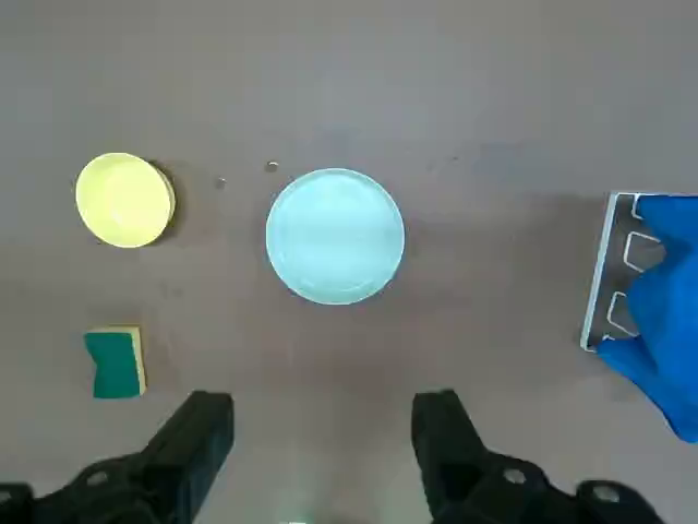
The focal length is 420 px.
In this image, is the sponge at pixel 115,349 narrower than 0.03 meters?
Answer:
no
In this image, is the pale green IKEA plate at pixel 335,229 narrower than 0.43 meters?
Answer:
yes
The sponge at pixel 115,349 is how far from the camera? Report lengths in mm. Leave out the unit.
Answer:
591
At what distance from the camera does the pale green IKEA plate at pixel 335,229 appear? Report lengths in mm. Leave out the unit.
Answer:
574
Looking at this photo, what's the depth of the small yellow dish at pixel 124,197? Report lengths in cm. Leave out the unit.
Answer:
56.0
